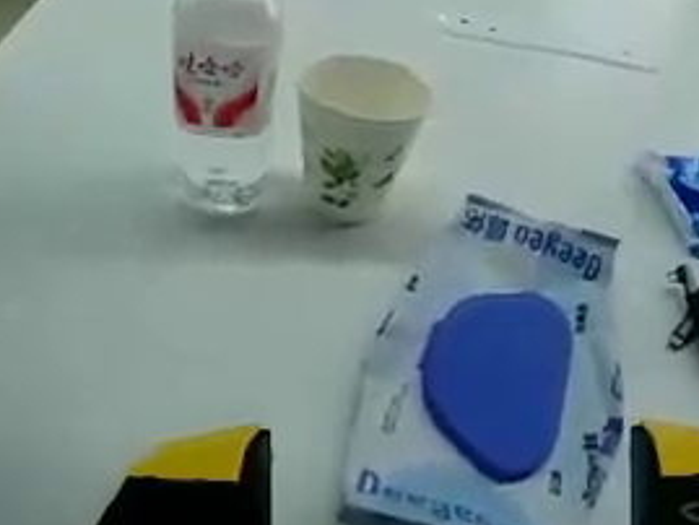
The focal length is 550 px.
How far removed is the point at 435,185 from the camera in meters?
0.363

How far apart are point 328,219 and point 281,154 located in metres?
0.067

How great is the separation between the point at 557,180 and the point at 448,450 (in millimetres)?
246

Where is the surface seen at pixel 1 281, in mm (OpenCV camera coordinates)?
(-194, 17, 259)

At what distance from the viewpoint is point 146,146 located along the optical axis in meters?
0.347

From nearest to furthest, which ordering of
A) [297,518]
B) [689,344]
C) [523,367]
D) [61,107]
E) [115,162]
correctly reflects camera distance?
[297,518] → [523,367] → [689,344] → [115,162] → [61,107]

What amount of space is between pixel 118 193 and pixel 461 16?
43.8cm

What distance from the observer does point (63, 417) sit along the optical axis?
0.728 ft

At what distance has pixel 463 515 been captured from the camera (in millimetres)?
197

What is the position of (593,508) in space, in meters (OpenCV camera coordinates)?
(0.108, 0.119, 0.221)

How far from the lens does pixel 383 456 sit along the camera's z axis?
219 millimetres

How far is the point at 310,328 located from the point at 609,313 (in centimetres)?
17.3

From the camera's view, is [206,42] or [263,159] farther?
[263,159]

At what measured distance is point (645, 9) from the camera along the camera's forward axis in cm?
77.4

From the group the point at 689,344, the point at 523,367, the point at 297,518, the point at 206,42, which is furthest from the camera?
the point at 689,344

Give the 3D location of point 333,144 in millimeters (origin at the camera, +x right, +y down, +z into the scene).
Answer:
(-9, -61, 283)

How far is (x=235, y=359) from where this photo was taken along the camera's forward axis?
25.8 centimetres

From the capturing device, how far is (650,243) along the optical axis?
35.6cm

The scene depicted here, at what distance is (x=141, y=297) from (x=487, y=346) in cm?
17.8

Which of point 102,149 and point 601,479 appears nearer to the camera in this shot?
point 601,479

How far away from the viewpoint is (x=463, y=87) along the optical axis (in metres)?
0.460

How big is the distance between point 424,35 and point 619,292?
338 mm
